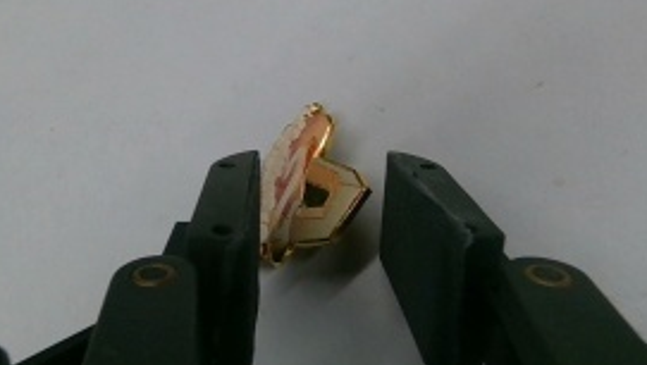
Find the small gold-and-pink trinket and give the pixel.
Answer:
column 309, row 192
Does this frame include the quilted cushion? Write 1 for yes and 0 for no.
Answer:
0
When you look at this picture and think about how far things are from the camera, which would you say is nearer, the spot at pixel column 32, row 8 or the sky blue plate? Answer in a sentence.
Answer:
The camera can't see the sky blue plate from here.
